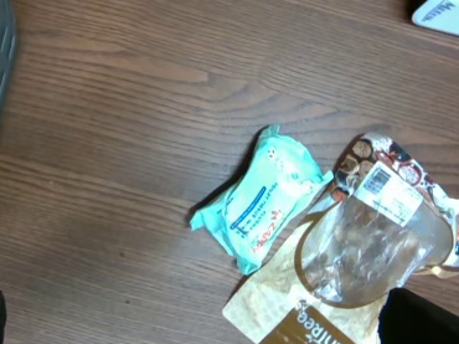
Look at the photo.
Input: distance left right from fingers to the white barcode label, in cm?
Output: 17.3 centimeters right
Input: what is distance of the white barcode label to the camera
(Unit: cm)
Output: approximately 35.7 centimeters
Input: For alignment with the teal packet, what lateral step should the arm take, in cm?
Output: 4.8 centimeters right
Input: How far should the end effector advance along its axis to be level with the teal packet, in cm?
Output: approximately 22.6 centimeters
